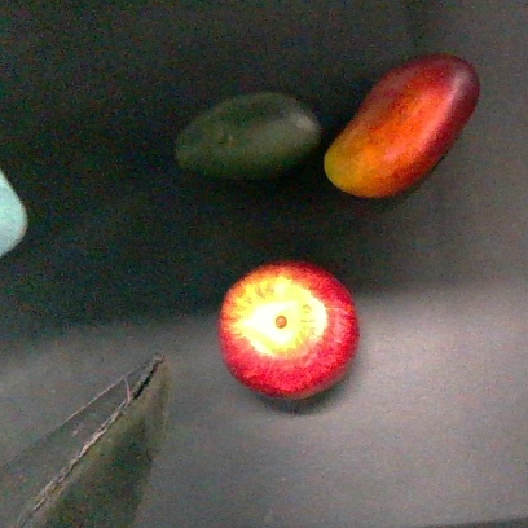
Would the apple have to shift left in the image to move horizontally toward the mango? no
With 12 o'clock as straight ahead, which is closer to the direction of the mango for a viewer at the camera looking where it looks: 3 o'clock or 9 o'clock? 3 o'clock
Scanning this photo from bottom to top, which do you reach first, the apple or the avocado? the apple
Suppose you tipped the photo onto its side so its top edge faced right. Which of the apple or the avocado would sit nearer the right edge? the avocado
